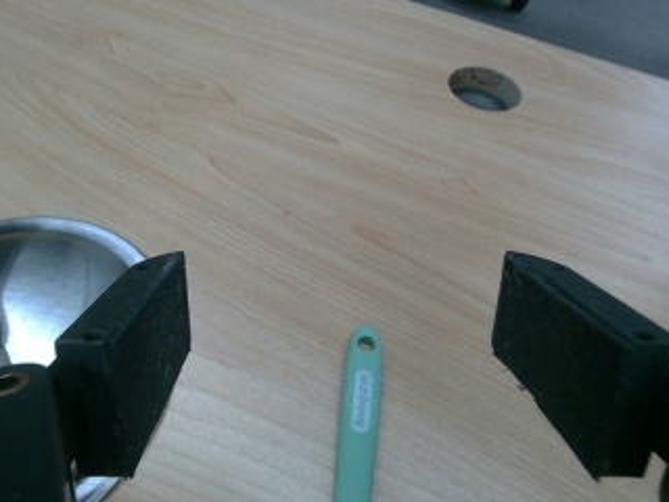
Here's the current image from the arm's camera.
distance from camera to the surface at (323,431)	173 mm
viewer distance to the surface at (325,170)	253 mm
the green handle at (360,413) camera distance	173 mm
